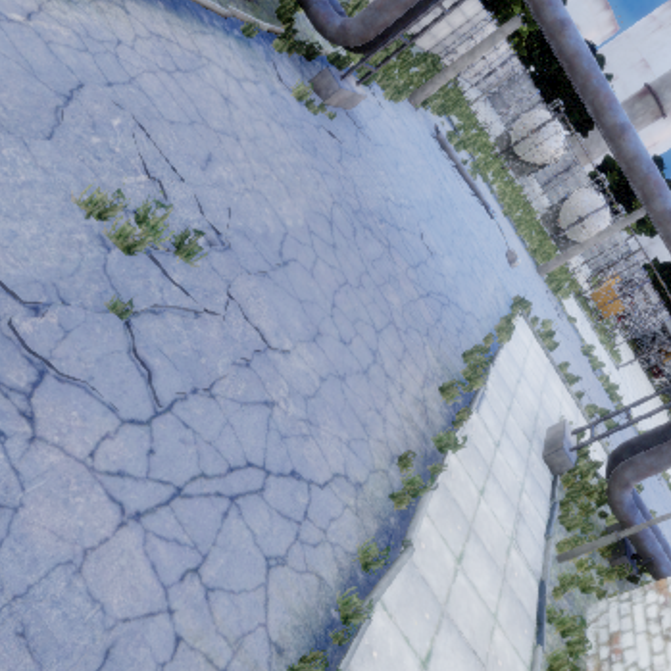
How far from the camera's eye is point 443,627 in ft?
25.1

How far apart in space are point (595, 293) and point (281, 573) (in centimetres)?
3284

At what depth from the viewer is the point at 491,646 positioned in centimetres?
828

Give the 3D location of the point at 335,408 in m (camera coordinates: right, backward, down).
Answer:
(0.05, -8.26, 0.98)

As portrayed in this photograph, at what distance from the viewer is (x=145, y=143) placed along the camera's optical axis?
7.87m

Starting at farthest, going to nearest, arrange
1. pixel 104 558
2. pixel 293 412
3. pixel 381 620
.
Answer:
1. pixel 293 412
2. pixel 381 620
3. pixel 104 558

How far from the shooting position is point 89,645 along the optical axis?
174 inches

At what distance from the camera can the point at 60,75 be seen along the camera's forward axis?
7.32m

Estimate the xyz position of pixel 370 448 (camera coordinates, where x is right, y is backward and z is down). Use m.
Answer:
(0.52, -8.42, 1.56)

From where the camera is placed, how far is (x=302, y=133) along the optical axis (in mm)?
12346

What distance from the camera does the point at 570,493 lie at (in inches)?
558

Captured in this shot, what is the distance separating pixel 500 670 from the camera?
26.8 ft

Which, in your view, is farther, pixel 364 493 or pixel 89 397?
pixel 364 493

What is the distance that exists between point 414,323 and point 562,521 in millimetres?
5609

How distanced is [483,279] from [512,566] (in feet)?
33.3

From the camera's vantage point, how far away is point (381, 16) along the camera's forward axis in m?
13.3

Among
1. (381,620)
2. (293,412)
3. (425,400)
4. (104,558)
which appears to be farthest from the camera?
(425,400)

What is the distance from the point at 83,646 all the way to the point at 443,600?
4.91 m

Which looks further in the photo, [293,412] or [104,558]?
[293,412]

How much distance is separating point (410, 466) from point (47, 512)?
509 cm

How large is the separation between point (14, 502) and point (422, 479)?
17.4 feet

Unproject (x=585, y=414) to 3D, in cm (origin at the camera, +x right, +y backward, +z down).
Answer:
(871, -2025, 274)
